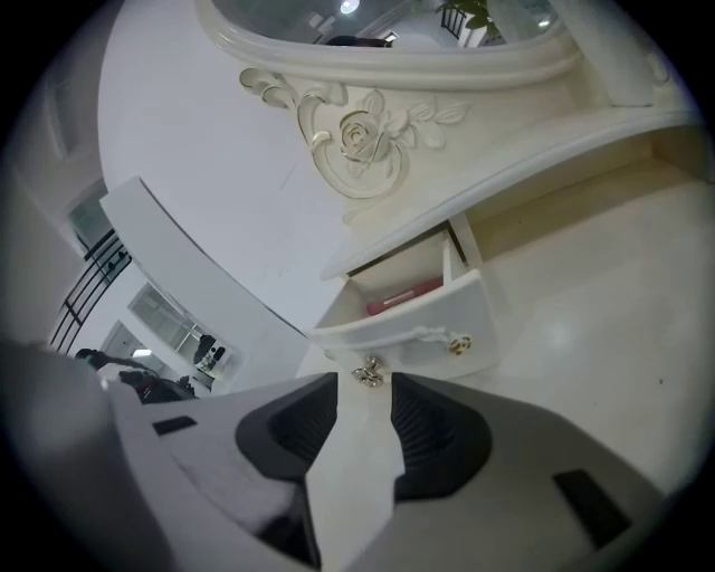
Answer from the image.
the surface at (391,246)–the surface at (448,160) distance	16 cm.
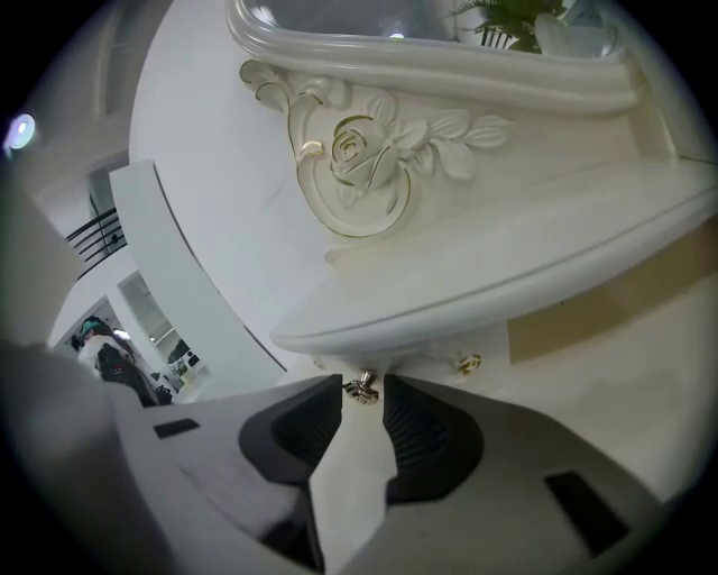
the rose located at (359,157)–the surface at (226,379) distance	87 cm.
